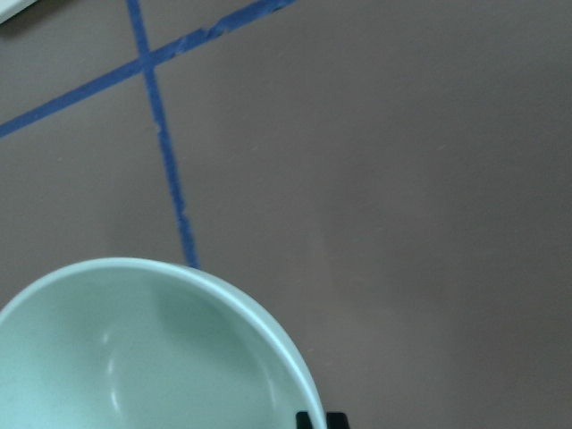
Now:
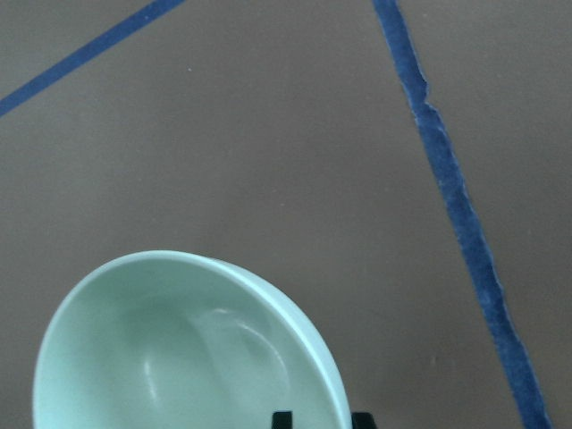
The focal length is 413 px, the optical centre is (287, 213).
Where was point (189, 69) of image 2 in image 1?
[58, 159]
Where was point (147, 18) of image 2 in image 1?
[35, 117]
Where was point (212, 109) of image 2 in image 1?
[70, 190]
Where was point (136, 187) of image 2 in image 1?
[26, 231]
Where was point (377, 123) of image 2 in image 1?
[155, 221]
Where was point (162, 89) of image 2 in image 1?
[42, 169]
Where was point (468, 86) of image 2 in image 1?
[200, 209]
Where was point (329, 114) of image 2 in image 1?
[131, 209]
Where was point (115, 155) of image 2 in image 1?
[15, 206]
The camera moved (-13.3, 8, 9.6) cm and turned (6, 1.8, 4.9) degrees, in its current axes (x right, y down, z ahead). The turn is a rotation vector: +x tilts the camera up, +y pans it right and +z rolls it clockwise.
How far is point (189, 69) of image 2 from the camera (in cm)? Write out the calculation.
Same point in image 1: (58, 159)
Lens distortion: small
Without the rotation = (58, 159) rotated by (-6, -1.8, -4.9) degrees = (40, 222)
Disparity in y = 222 - 69 = 153 px
Pixels from centre = 222 - 213 = 9 px
Depth = (focal length * move down - pixels from centre * move ahead) / disparity = (413 * 8 - 9 * 9.6) / 153 = (3304 - 86.4) / 153 = 3217.6 / 153 = 21.0 cm
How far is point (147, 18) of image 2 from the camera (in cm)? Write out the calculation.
Same point in image 1: (35, 117)
Lens distortion: small
Without the rotation = (35, 117) rotated by (-6, -1.8, -4.9) degrees = (16, 182)
Disparity in y = 182 - 18 = 164 px
Pixels from centre = 182 - 213 = -31 px
Depth = (focal length * move down - pixels from centre * move ahead) / disparity = (413 * 8 - (-31) * 9.6) / 164 = (3304 - (-297.6)) / 164 = 3601.6 / 164 = 22.0 cm
